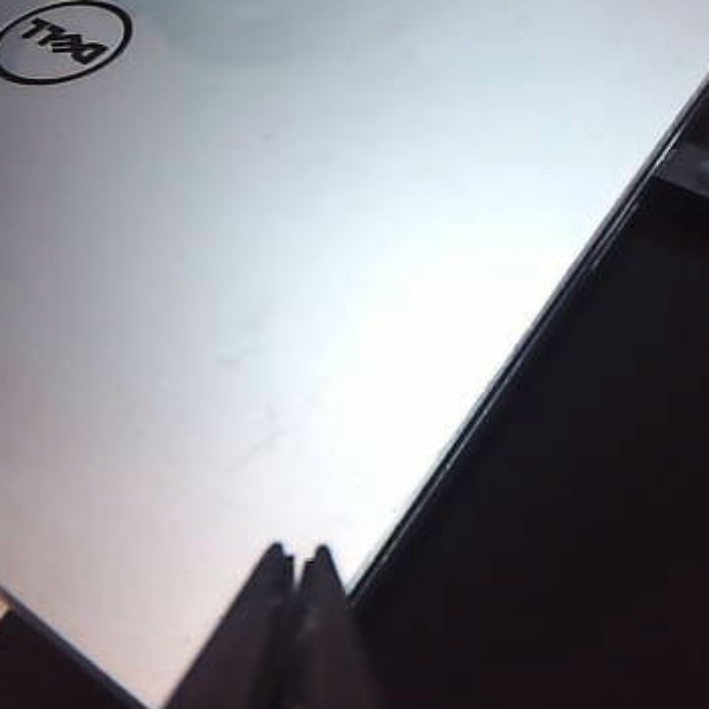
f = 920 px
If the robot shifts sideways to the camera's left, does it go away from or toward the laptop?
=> Toward.
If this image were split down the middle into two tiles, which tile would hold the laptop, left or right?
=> Left.
